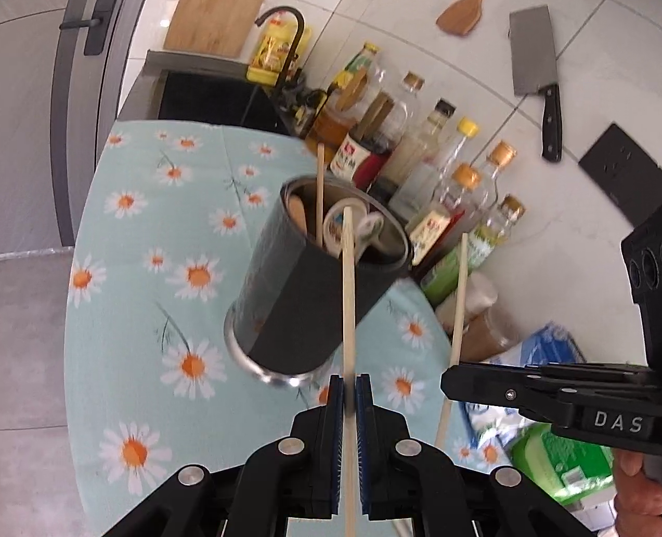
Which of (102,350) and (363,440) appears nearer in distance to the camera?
(363,440)

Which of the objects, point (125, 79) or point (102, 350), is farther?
point (125, 79)

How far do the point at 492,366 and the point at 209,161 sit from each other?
49.9 centimetres

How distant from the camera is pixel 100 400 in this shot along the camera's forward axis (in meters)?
0.199

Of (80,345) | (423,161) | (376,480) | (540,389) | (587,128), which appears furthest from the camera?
(423,161)

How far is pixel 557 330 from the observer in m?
0.345

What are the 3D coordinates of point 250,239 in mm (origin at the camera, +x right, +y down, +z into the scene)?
(-103, -39, 404)

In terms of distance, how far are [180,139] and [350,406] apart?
1.815 ft

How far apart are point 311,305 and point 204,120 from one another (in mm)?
945

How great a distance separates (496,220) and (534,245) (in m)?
0.072

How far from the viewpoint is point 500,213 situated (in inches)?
15.06

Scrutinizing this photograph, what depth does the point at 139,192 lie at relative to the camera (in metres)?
0.373

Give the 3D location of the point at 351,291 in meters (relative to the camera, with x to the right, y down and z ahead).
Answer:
(0.009, 0.010, 0.137)

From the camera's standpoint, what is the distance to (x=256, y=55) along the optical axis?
0.834 meters

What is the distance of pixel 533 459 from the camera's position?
12.10 inches

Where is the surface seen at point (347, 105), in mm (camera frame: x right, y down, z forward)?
(28, -329, 586)

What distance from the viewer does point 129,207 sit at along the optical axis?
0.349m

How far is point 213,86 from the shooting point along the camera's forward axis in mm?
833

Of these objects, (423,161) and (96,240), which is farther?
(423,161)

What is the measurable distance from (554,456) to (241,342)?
1.331ft

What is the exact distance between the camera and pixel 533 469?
0.302 m

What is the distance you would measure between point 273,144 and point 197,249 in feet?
1.162

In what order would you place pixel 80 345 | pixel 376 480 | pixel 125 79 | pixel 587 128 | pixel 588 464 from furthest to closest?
pixel 125 79 → pixel 587 128 → pixel 588 464 → pixel 80 345 → pixel 376 480
